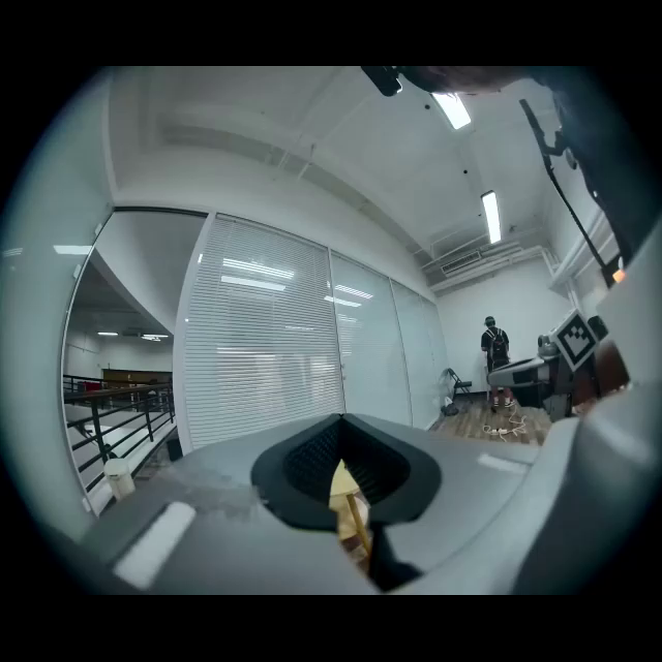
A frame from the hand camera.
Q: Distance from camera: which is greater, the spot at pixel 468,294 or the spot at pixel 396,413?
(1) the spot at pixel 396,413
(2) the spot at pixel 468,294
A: (2) the spot at pixel 468,294
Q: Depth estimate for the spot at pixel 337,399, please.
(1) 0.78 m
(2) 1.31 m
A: (2) 1.31 m
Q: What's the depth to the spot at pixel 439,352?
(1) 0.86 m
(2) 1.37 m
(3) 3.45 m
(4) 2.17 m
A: (3) 3.45 m
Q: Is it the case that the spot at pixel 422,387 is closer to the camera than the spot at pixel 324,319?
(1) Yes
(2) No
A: (2) No
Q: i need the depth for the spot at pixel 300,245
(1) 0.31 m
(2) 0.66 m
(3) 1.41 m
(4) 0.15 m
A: (3) 1.41 m
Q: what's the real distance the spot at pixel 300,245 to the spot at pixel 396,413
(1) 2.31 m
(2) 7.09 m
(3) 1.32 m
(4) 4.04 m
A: (1) 2.31 m
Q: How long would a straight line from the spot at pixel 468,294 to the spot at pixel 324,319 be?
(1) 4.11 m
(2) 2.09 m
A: (1) 4.11 m
